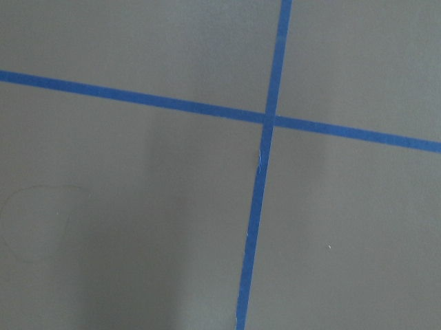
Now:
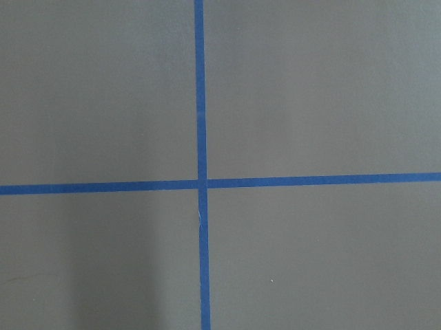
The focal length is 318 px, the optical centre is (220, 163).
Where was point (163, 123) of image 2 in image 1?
[236, 42]
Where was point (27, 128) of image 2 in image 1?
[83, 19]
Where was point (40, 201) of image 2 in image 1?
[83, 104]
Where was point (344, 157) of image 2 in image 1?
[437, 119]
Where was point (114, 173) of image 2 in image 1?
[171, 88]
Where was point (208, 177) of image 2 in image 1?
[276, 114]
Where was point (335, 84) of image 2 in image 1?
[440, 35]
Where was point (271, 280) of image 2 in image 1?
[330, 246]
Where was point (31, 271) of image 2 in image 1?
[59, 181]
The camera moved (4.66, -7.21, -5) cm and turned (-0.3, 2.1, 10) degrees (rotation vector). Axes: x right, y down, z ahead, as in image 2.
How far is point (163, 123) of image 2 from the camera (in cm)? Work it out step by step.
Same point in image 1: (236, 42)
Lens distortion: small
With the camera's turn undone = (236, 42) rotated by (0.3, -2.1, -10) degrees = (203, 40)
Shift in y = 40 − 123 = -83 px
Pixels from centre = 40 − 163 = -123 px
Depth = (focal length × move down − pixels from centre × move ahead) ÷ shift = (318 × (-7.21) − (-123) × (-5)) ÷ (-83) = (-2292.78 − 615) ÷ (-83) = -2907.78 ÷ (-83) = 35.0 cm
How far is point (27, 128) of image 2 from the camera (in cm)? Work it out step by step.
Same point in image 1: (83, 19)
Lens distortion: small
With the camera's turn undone = (83, 19) rotated by (0.3, -2.1, -10) degrees = (45, 42)
Shift in y = 42 − 128 = -86 px
Pixels from centre = 42 − 163 = -121 px
Depth = (focal length × move down − pixels from centre × move ahead) ÷ shift = (318 × (-7.21) − (-121) × (-5)) ÷ (-86) = (-2292.78 − 605) ÷ (-86) = -2897.78 ÷ (-86) = 33.7 cm
